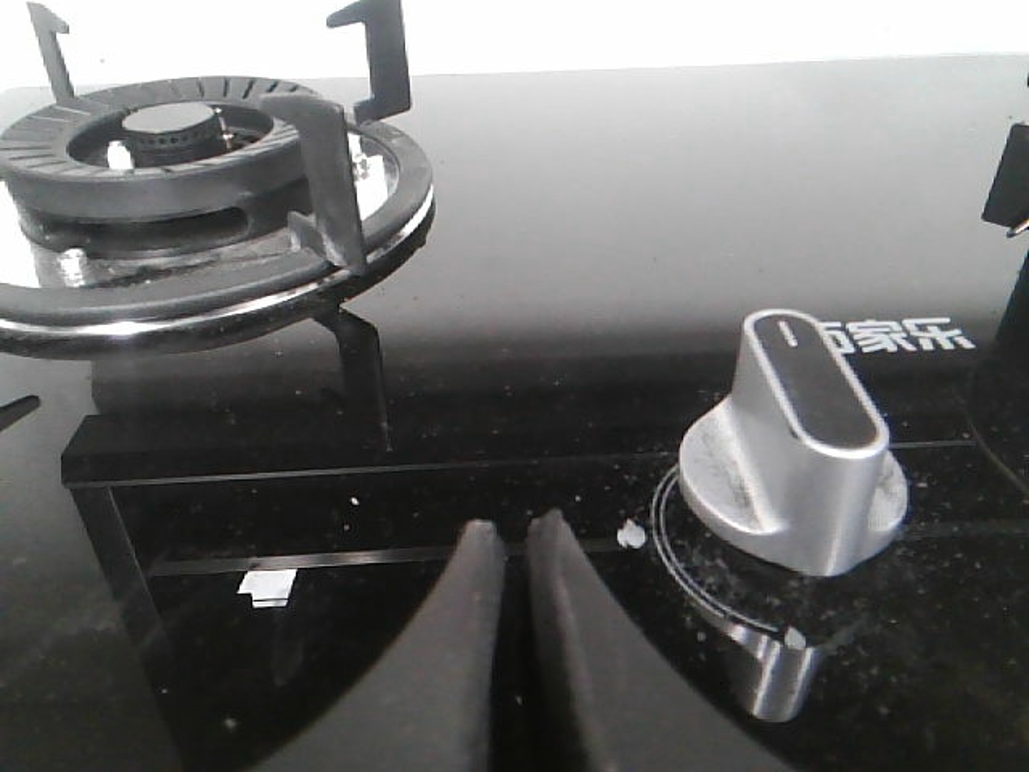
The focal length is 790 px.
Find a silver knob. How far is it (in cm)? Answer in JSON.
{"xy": [791, 473], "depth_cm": 13.0}
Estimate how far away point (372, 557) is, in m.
0.163
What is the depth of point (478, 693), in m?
0.066
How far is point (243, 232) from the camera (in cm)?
26.6
